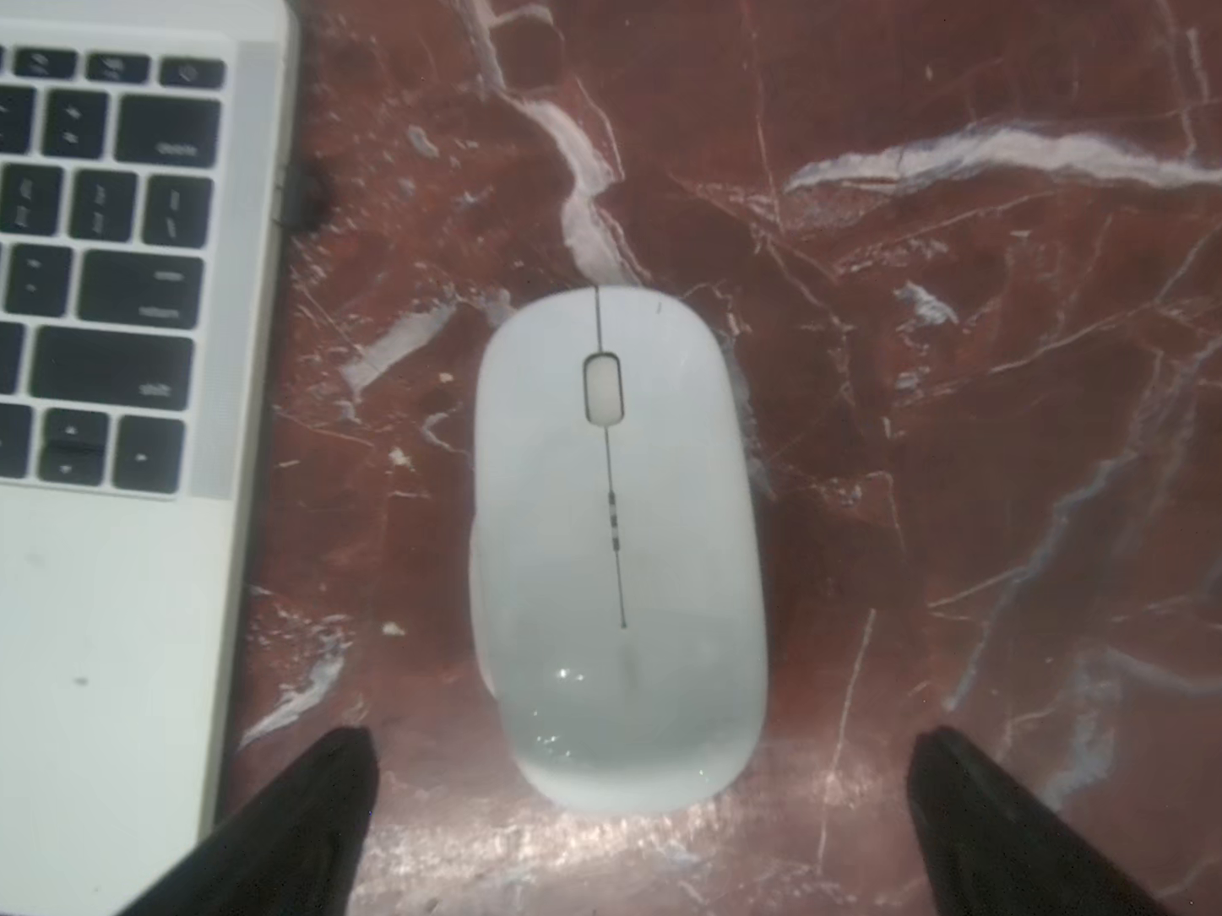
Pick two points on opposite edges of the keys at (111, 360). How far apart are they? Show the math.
Real size ≈ 1.6 cm
Edge pixels: (108, 403), (114, 332)
Size in pixels = √((114 - 108)² + (403 - 332)²) = 71 px
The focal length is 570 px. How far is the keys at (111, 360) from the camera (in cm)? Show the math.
Distance from the camera = focal length · real size / size in pixels = 570 · 1.6 / 71 = 12.8 cm
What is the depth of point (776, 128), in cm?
14.6
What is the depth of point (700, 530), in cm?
12.2
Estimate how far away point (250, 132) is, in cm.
13.9
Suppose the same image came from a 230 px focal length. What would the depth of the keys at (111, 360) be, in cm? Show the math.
Distance from the camera = focal length · real size / size in pixels = 230 · 1.6 / 71 = 5.2 cm
